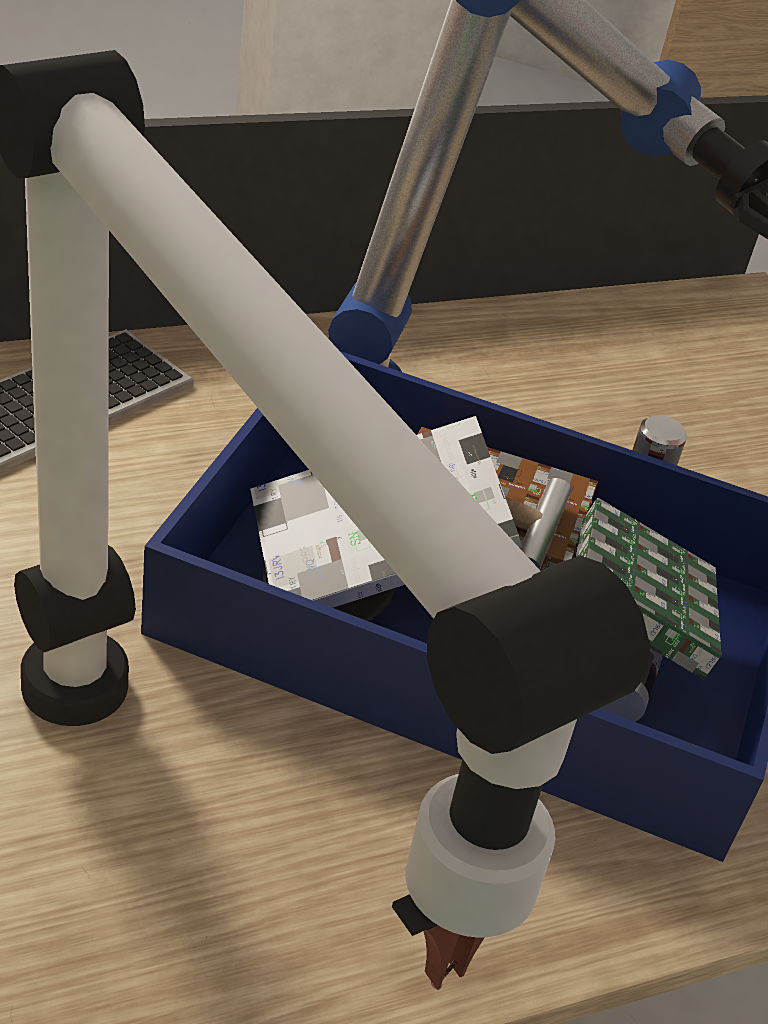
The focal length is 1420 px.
camera proximity the box at column 659, row 585 vs point column 648, row 290 ... The box at column 659, row 585.
distance camera to point column 273, row 569 ... 1.42 m.
point column 325, row 314 z-depth ... 1.90 m.
camera-to-point column 422, row 786 distance ... 1.32 m.
direct distance point column 729, row 415–point column 422, row 786 ... 0.78 m.
camera depth of point column 358, row 361 ... 1.62 m.
farthest of point column 294, row 427 and point column 729, row 415 ... Point column 729, row 415.
